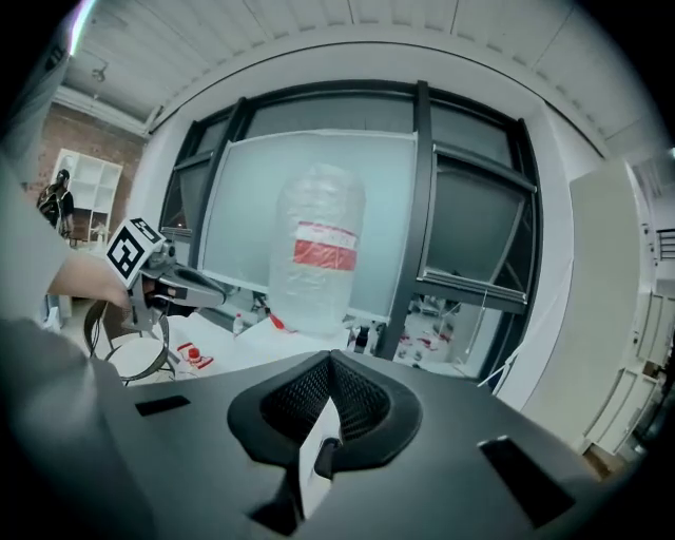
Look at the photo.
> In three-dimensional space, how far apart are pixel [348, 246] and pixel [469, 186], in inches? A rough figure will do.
42
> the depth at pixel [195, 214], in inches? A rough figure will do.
43
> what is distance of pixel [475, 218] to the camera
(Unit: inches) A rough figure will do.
33
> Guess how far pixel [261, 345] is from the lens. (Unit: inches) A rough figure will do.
14
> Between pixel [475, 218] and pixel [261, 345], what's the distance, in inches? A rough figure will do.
53
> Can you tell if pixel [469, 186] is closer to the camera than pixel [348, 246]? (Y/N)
N
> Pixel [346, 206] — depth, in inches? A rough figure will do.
14
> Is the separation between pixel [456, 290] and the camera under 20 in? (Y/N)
N
